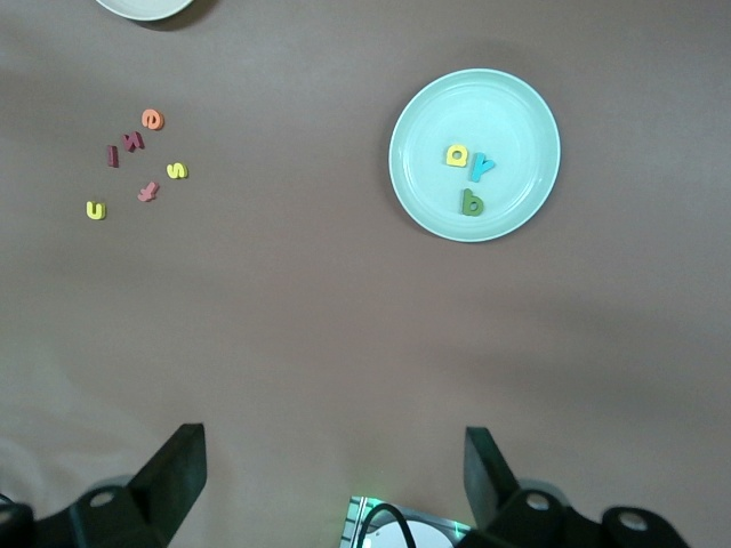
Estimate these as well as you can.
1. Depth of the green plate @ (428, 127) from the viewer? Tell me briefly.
The green plate @ (428, 127) sits 53.5 cm from the camera.
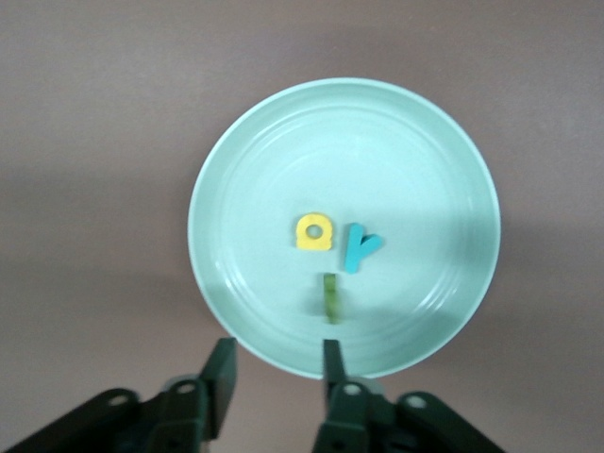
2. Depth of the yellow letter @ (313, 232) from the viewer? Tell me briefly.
The yellow letter @ (313, 232) sits 25.5 cm from the camera.
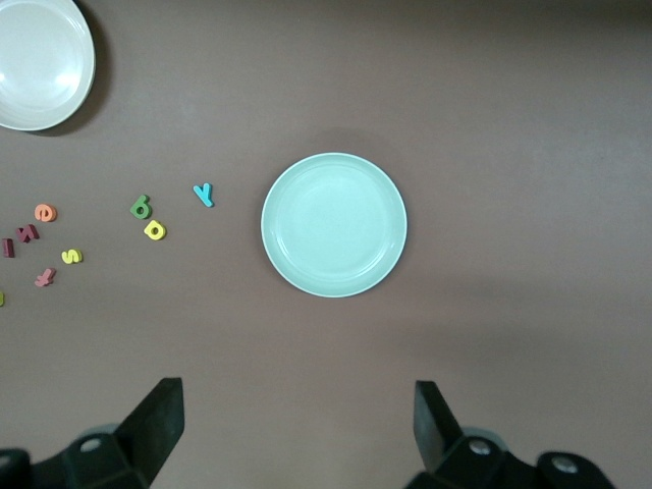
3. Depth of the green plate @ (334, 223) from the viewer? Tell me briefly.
The green plate @ (334, 223) sits 55.8 cm from the camera.
